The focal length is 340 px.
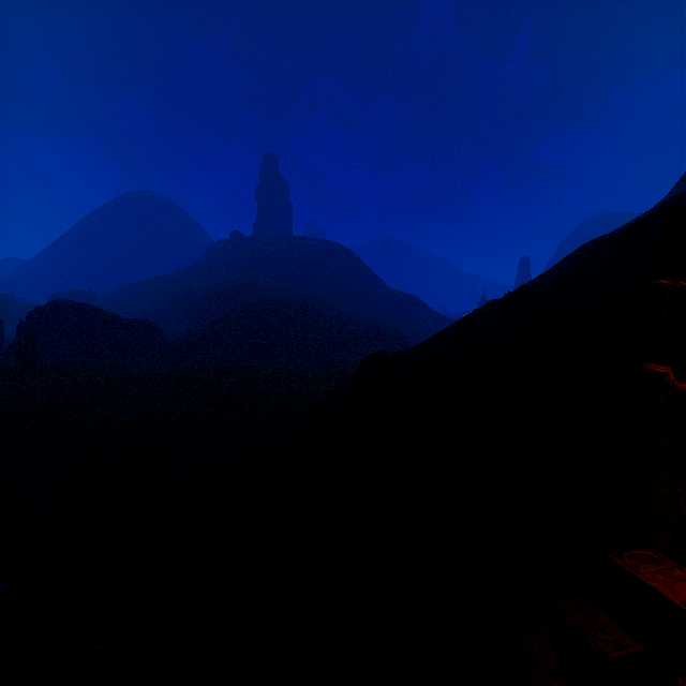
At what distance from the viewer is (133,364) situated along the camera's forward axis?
26.2 meters

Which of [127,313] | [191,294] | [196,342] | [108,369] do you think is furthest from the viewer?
[127,313]

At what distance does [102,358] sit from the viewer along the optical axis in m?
29.2

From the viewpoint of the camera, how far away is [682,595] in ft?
10.8

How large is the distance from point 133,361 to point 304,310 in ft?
69.5

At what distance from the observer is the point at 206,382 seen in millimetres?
19828

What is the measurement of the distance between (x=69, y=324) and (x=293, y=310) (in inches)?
882

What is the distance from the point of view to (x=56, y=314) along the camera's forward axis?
29953mm

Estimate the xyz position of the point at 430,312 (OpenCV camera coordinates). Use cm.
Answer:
(1956, -684, 7681)

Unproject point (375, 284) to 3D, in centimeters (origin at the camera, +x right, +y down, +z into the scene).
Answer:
(742, -1325, 7781)

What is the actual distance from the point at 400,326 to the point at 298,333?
72.9 ft

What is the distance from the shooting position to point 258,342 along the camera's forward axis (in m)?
35.4

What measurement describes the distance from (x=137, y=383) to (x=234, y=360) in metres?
8.63

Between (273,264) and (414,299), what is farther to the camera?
(414,299)

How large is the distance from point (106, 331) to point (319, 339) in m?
20.3

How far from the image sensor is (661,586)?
3406 millimetres

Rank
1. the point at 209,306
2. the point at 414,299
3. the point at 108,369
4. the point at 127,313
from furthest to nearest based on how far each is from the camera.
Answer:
the point at 414,299
the point at 127,313
the point at 209,306
the point at 108,369

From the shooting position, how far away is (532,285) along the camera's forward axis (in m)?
16.4

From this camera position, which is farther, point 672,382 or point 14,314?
point 14,314

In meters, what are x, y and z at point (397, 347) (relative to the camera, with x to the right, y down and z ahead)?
(7.15, 0.64, 45.28)

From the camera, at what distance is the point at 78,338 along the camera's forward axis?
29.7 meters

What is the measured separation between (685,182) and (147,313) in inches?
2686

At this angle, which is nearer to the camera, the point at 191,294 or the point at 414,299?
the point at 191,294
